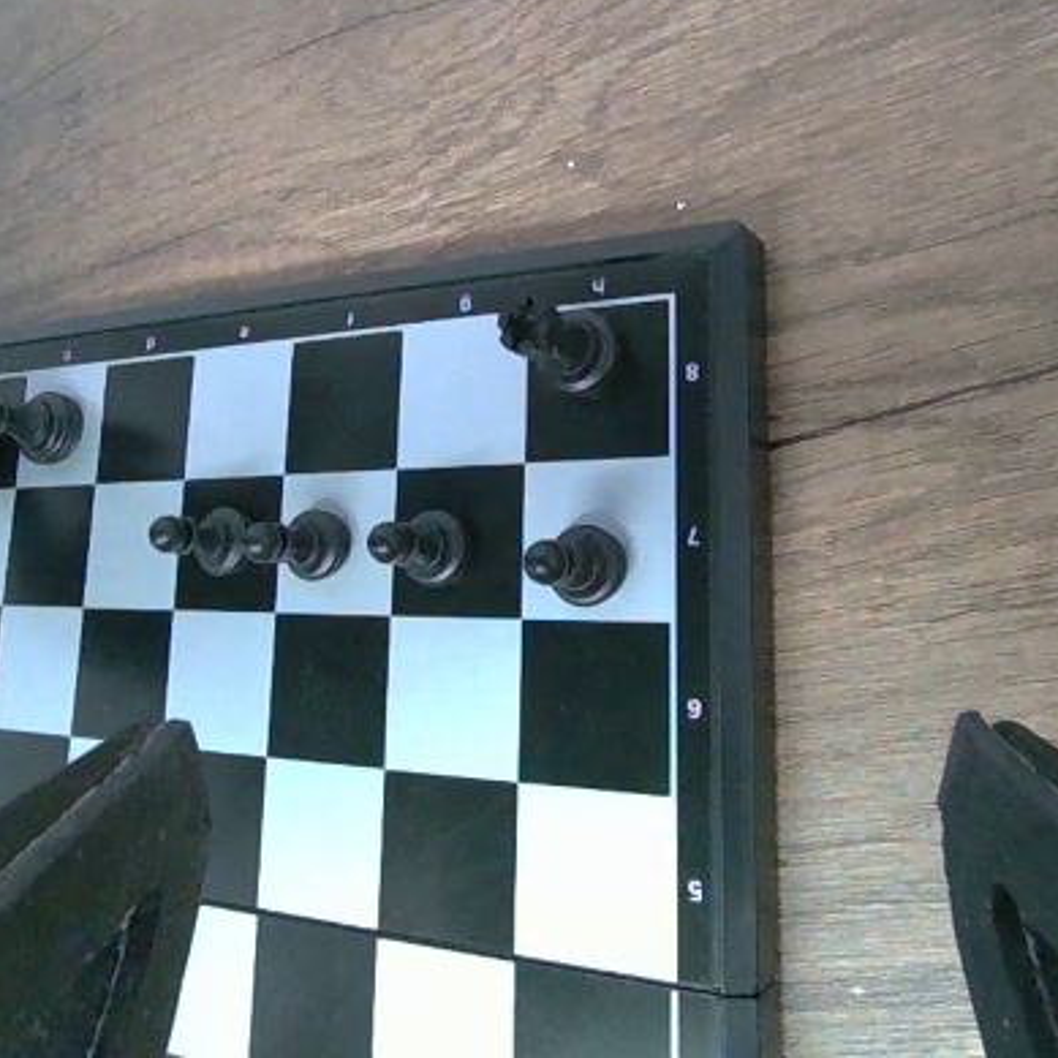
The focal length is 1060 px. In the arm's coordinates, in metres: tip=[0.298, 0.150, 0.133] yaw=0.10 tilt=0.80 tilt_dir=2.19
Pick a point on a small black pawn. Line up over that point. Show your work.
Small black pawn: pixel (580, 561)
Going straight down, the gripper lands at: (858, 722)
Gap right in the picture ≈ -0.044 m
Gap up in the picture ≈ 0.029 m
Picture right, in the arm's axes = (cos(yaw), sin(yaw)) = (cos(0.10), sin(0.10)) = (0.995, 0.100)
Picture up, in the arm's axes = (-sin(yaw), cos(yaw)) = (-0.100, 0.995)
Move = gap right × picture right + gap up × picture up = -0.044 × (0.995, 0.100) + 0.029 × (-0.100, 0.995) = (-0.047, 0.024) m
Goal = tip + move = (0.298, 0.150) + (-0.047, 0.024) = (0.251, 0.174) m
Distance to move = √((-0.047)² + 0.024²) = 0.053 m
Lined up already (within 0.02 m)? 0.053 ≥ 0.02, so no
